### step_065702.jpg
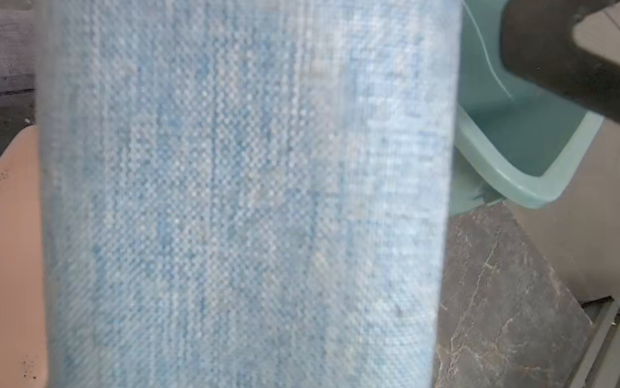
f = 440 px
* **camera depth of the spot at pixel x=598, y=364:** 54.4 centimeters
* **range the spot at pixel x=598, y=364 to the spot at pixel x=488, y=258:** 15.6 centimeters
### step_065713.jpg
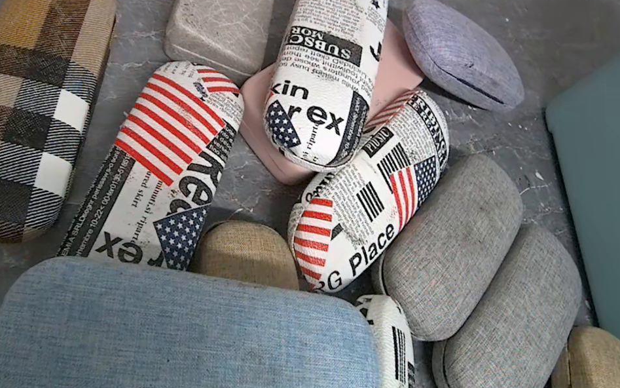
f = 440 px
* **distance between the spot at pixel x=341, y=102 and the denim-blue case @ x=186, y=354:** 15.0 centimeters
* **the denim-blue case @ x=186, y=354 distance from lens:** 15.9 centimeters
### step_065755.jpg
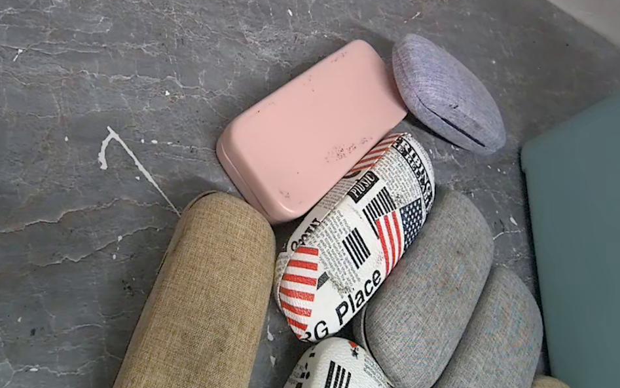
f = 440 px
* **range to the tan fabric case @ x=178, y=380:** 19.3 centimeters
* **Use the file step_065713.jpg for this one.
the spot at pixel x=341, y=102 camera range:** 24.9 centimeters
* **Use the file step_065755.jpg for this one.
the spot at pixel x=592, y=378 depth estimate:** 37.0 centimeters
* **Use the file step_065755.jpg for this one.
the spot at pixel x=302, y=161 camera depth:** 28.0 centimeters
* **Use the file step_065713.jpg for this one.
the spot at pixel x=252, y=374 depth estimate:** 17.0 centimeters
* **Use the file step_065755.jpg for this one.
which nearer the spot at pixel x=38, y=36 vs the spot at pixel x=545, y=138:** The spot at pixel x=38, y=36
